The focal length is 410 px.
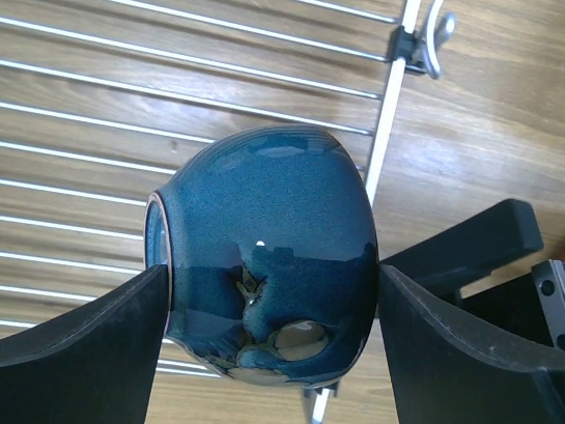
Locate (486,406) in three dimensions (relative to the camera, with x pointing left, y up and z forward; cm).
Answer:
(-3.3, -3.2, 6.4)

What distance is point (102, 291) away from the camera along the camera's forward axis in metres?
0.318

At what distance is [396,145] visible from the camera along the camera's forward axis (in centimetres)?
31.9

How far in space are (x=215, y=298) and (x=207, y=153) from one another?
5.6cm

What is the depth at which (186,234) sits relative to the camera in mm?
142

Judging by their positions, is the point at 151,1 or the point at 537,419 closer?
the point at 537,419

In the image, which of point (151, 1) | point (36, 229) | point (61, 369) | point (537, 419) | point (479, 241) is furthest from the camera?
point (36, 229)

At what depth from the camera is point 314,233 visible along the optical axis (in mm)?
136

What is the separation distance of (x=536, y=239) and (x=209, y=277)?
11.5 cm

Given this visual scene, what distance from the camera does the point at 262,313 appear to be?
133 mm

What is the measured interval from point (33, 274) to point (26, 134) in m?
0.105

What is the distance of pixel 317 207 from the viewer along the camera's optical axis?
0.140m

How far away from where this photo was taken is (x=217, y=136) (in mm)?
303

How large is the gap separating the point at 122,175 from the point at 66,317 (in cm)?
22.3

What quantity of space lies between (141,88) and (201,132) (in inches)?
2.00

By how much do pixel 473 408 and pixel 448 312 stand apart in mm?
30

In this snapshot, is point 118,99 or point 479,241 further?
point 118,99

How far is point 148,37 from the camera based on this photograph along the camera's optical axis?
28.6 centimetres

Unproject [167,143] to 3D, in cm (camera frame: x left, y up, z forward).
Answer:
(8.4, 5.0, 30.1)

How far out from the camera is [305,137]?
0.529ft

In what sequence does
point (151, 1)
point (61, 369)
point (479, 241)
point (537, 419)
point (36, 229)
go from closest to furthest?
1. point (537, 419)
2. point (61, 369)
3. point (479, 241)
4. point (151, 1)
5. point (36, 229)

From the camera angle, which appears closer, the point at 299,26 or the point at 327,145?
the point at 327,145

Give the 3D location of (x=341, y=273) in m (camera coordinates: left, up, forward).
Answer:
(-0.020, -0.021, 0.137)
